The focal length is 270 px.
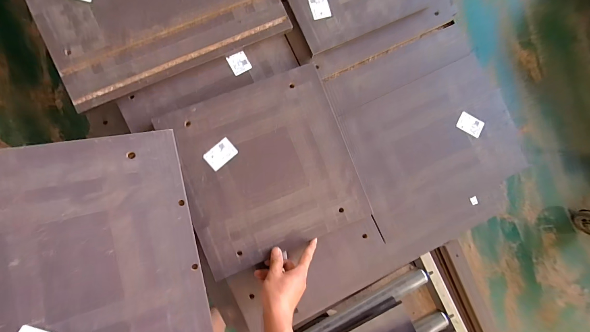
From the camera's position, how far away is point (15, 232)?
1.150 feet

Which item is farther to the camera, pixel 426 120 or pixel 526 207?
pixel 526 207

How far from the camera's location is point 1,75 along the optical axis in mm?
1135

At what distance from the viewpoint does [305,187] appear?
57.6cm

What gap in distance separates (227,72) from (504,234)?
140.9cm

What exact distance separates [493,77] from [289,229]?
1.357m

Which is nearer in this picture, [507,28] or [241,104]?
[241,104]

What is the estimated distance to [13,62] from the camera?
3.577 feet

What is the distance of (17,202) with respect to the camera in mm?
357

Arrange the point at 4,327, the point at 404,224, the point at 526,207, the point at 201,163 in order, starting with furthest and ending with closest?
the point at 526,207
the point at 404,224
the point at 201,163
the point at 4,327

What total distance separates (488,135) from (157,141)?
70.2 cm

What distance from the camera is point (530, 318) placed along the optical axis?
1314mm

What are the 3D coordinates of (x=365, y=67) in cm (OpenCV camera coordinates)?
(16.0, -22.4, 62.3)

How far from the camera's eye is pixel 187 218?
0.436m

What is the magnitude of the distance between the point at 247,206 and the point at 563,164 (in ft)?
5.491

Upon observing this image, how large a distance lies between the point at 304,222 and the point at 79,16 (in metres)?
0.615

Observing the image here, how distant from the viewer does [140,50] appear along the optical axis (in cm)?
55.8

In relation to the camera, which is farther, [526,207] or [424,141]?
[526,207]

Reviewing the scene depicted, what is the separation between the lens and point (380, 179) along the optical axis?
604 mm

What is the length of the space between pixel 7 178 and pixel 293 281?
0.443 m

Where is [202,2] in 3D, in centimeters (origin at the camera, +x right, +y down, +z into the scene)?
(-19.4, -34.3, 57.7)

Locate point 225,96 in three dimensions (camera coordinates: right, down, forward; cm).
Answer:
(-14.2, -14.2, 56.2)

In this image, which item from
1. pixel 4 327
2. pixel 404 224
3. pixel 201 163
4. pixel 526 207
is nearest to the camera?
pixel 4 327
